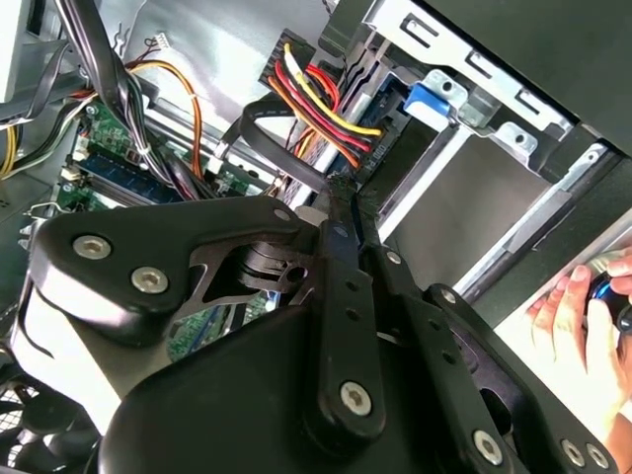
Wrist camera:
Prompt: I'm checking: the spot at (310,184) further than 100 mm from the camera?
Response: Yes

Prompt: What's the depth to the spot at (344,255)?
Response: Approximately 10.9 cm

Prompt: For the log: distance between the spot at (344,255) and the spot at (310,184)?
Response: Approximately 6.0 cm

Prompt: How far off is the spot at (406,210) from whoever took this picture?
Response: Approximately 16.8 cm

